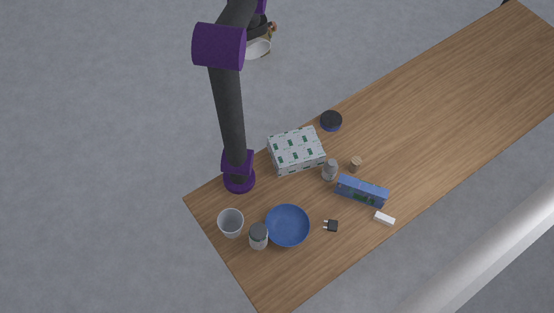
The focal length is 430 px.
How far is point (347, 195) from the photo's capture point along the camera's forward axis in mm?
1522

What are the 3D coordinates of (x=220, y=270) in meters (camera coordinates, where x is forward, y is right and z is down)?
(2.163, -0.282, 0.572)

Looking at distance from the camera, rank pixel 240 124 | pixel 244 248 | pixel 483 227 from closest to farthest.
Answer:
pixel 240 124 < pixel 244 248 < pixel 483 227

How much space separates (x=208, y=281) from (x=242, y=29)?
61.78 inches

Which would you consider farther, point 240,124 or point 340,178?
point 340,178

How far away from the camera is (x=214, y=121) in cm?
258.3

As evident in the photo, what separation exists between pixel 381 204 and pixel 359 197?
7.8 centimetres

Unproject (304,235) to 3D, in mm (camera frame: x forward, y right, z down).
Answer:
(1447, 91, 263)

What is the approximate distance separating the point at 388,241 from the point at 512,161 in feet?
3.048

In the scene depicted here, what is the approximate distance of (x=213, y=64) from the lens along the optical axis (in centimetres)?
87.0

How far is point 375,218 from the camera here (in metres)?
1.494

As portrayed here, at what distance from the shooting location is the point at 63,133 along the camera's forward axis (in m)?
2.509

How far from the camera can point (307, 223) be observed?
1.463 m

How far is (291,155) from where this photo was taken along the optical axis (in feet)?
5.021

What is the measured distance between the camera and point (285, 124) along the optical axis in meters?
2.592

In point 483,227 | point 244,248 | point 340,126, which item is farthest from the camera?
point 483,227

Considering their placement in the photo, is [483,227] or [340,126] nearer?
[340,126]

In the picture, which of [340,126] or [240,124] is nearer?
[240,124]

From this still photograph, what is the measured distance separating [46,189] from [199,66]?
1151 mm

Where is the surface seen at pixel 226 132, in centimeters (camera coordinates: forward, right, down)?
(116.7, -13.6, -6.6)

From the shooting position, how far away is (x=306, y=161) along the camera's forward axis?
152.6cm

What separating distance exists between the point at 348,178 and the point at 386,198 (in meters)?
0.141

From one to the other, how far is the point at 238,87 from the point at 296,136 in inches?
23.70
